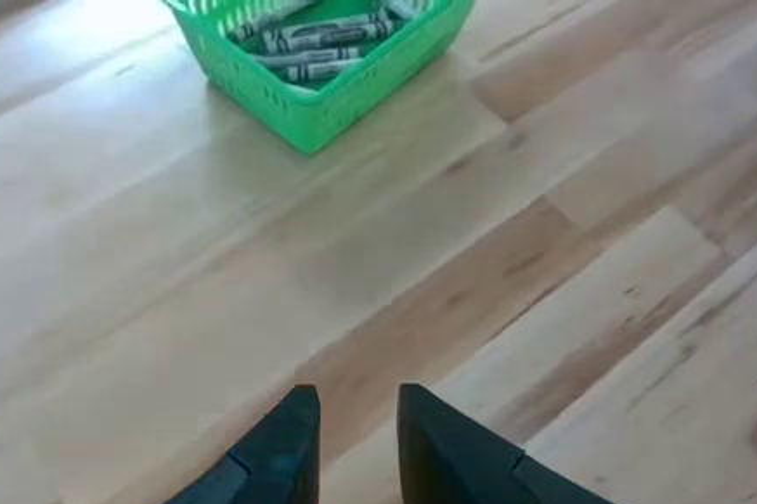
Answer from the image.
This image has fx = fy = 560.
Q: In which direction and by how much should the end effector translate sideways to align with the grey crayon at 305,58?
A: 15 millimeters to the left
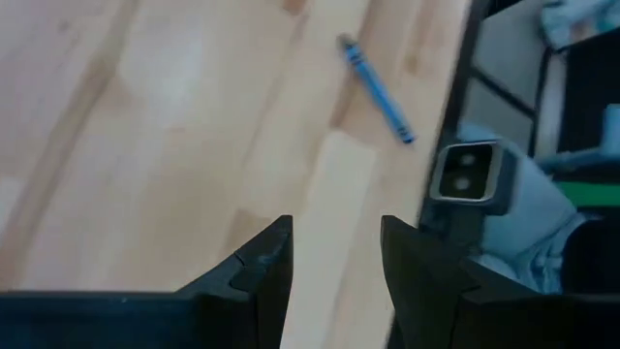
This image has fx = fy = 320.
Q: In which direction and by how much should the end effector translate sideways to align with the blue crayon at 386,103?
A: 43 millimeters to the right
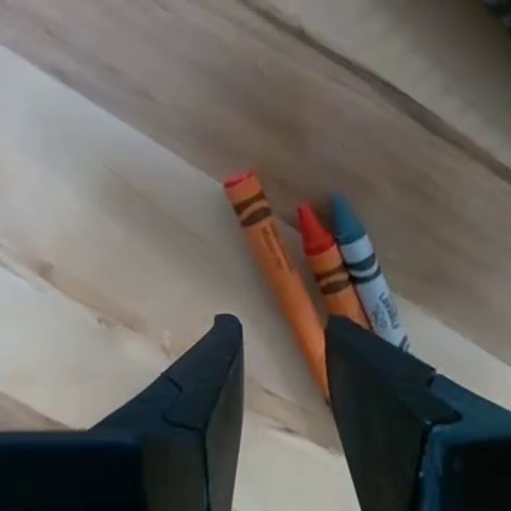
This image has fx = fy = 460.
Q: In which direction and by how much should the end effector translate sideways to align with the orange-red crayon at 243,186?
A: 12 millimeters to the left
